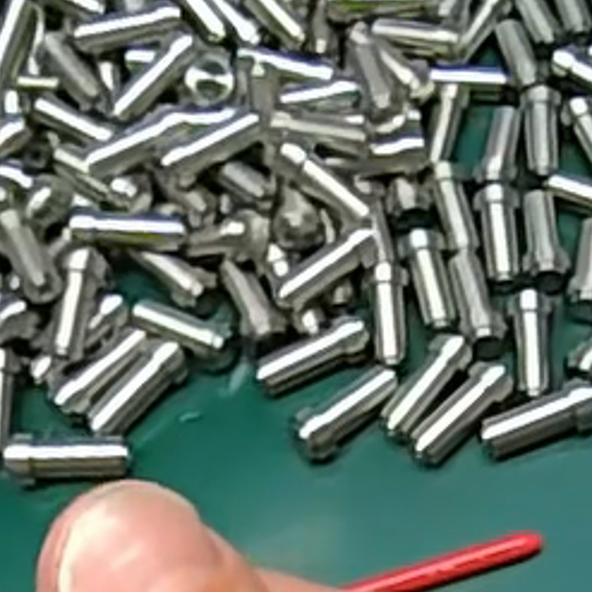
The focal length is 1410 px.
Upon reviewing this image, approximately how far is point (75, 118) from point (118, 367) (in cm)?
7.3

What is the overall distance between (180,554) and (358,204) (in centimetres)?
21.6

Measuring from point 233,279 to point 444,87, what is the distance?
78mm

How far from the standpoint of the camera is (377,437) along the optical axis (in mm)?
326

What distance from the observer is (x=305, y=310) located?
13.40 inches

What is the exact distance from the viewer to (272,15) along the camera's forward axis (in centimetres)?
38.0

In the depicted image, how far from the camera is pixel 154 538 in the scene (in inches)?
5.35

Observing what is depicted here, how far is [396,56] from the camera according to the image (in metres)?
0.369

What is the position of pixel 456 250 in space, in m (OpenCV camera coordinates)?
(0.039, -0.011, 0.345)

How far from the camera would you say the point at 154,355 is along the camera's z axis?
1.105 feet

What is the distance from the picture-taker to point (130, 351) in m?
0.341

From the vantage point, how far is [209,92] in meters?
0.360

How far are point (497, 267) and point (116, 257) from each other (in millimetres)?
95

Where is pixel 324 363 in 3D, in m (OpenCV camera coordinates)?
(0.007, 0.016, 0.334)

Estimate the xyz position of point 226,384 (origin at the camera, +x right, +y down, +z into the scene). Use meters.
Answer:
(-0.016, 0.021, 0.341)

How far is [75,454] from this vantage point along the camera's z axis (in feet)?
1.069

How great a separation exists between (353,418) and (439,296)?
38 mm

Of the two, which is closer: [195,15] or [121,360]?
[121,360]

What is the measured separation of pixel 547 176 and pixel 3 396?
0.143 meters
